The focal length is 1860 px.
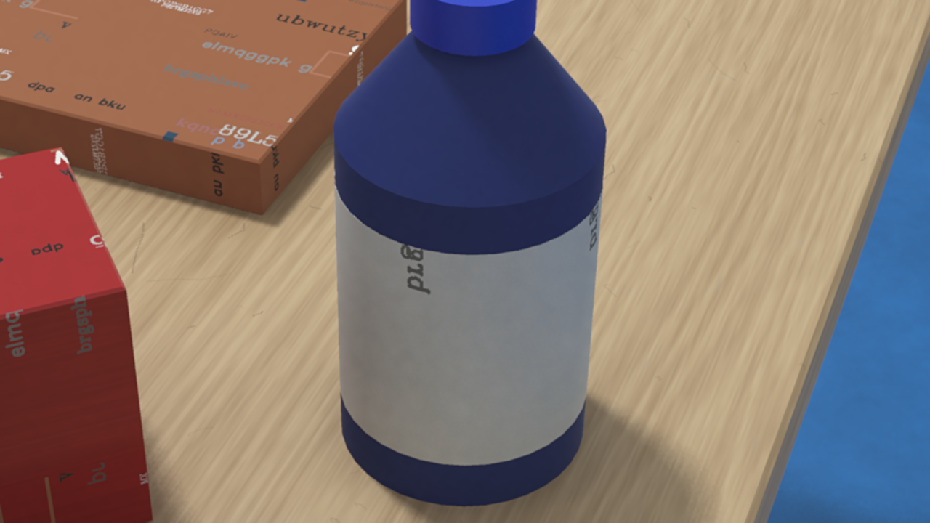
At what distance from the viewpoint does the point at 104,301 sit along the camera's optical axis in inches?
17.16

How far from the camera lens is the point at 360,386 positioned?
48.2 centimetres

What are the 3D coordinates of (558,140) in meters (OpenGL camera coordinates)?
(0.022, 0.029, -0.439)

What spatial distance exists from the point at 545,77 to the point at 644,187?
0.573 feet

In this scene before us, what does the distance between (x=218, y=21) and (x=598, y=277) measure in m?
0.17

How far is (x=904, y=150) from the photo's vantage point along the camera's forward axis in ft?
5.75

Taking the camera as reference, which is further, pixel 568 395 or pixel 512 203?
pixel 568 395

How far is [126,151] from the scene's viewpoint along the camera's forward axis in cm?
59.8

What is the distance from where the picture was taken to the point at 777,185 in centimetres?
61.2

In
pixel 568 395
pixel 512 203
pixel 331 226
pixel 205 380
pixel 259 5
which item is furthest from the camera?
pixel 259 5

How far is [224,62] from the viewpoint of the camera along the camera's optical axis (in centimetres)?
62.6

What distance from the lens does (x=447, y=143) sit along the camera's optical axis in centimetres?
43.2

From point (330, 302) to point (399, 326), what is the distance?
10.2 centimetres

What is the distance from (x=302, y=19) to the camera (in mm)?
650

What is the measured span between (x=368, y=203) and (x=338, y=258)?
33 mm

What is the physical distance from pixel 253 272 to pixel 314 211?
3.6cm

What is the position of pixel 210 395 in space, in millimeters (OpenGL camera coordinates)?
(-72, -38, -523)

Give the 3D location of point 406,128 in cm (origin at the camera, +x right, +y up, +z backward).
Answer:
(-1.4, 3.1, -43.5)

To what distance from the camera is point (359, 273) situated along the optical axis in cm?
46.0

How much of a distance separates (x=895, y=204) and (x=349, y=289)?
4.223ft

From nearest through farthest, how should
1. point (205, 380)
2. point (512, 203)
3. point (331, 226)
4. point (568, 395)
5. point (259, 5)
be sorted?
point (512, 203) < point (568, 395) < point (205, 380) < point (331, 226) < point (259, 5)

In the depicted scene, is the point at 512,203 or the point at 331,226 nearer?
the point at 512,203

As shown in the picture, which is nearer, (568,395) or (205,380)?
(568,395)
